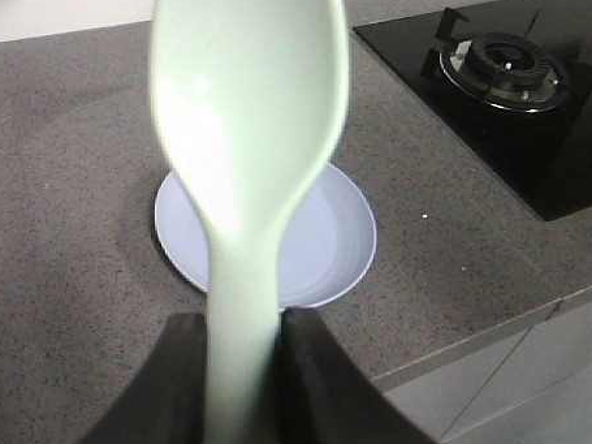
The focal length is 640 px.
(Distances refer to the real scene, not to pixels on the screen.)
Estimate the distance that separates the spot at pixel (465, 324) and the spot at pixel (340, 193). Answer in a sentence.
I'd say 0.179 meters.
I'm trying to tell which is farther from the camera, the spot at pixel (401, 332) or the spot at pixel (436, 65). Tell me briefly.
The spot at pixel (436, 65), I'd say.
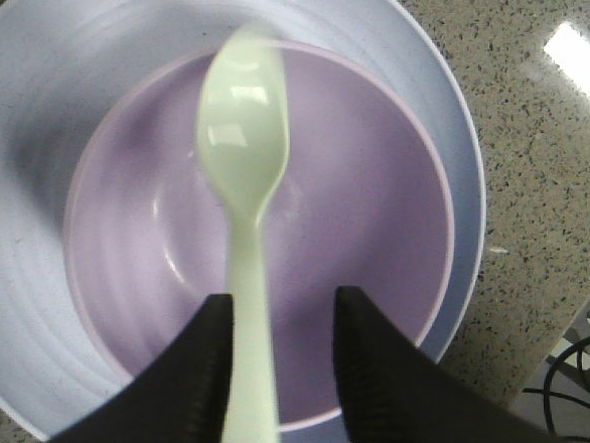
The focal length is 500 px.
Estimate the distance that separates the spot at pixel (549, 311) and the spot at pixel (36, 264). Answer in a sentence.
I'd say 0.238 meters.
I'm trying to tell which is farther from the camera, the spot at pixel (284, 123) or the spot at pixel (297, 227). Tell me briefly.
The spot at pixel (297, 227), I'd say.
